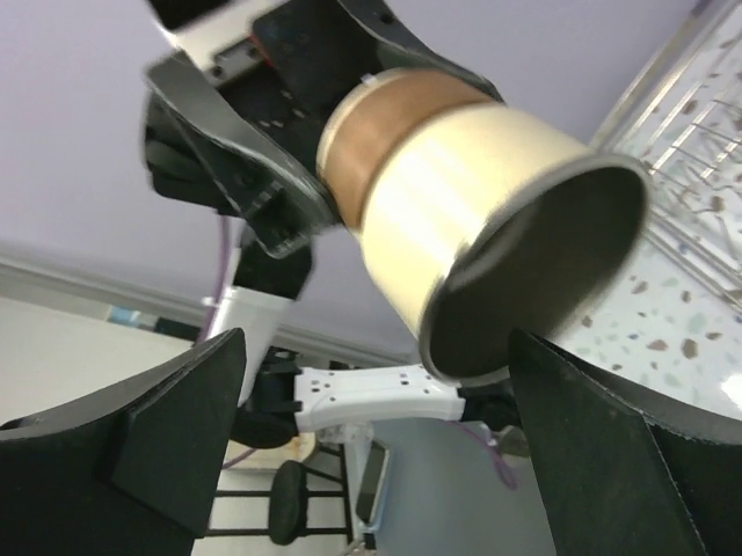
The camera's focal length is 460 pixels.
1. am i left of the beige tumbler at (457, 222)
yes
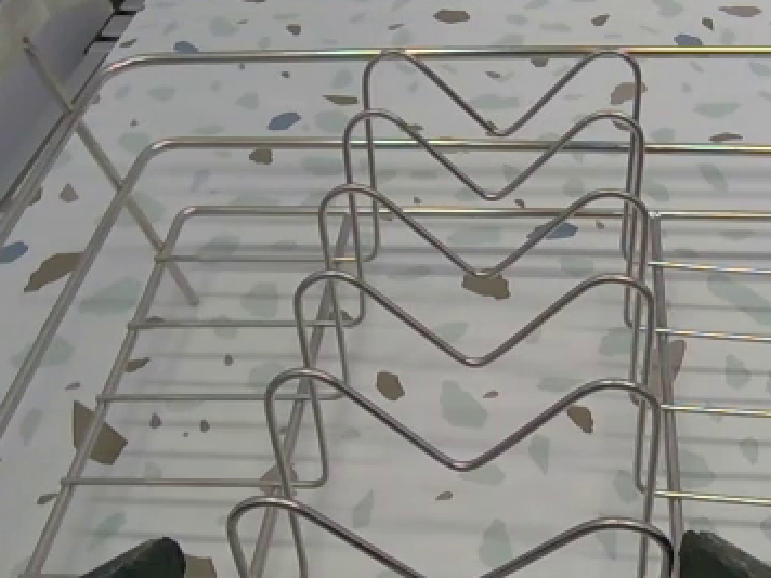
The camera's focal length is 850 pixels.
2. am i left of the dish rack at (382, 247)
no
